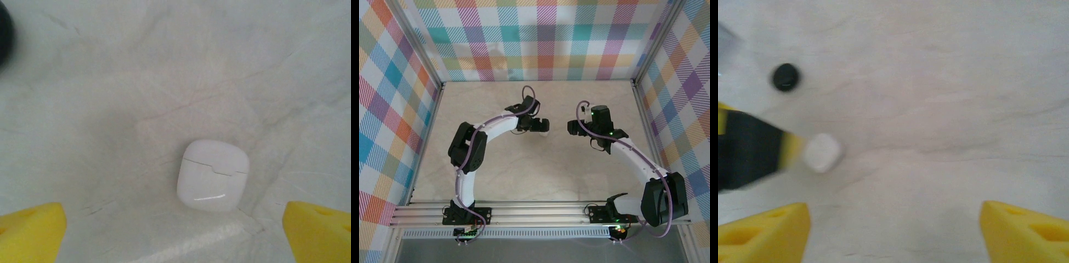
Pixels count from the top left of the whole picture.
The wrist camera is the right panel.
**Tell me the width of the case seen at (821, 152) in the real world. No need to be exact.**
52 millimetres

**What does the flat black round disc seen at (785, 77) measure across? No need to be exact.**
47 millimetres

